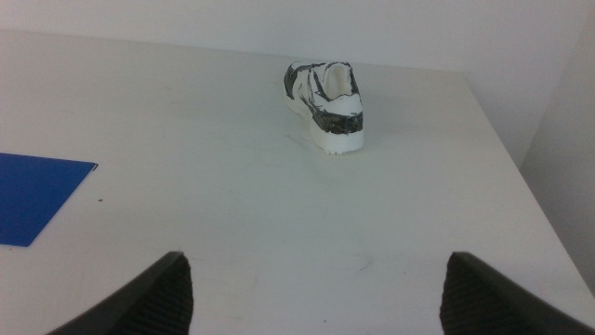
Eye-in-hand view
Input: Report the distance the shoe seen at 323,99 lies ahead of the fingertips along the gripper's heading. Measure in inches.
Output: ~11.4 in
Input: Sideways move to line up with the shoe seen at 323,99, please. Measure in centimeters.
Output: 1.6 cm right
